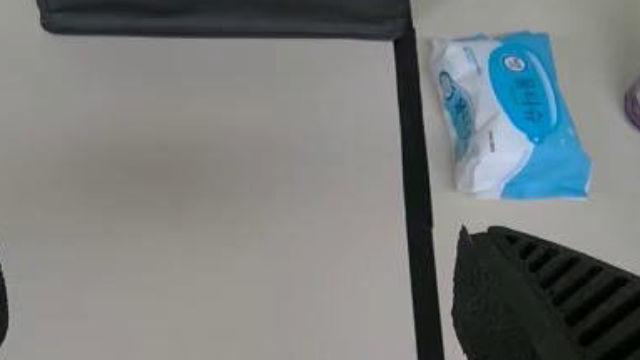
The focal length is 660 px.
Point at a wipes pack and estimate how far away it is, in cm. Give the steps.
Pixel: (518, 151)
Edges: (494, 36), (528, 199)
Span in the image = √((528 - 494)² + (199 - 36)²) = 167 px
Actual span ≈ 12.0 cm
Distance = focal length × actual span / span in the image = 660 × 12.0 / 167 = 47.4 cm
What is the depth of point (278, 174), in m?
0.48
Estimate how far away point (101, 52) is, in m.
0.53
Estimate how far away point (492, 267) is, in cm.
10.0
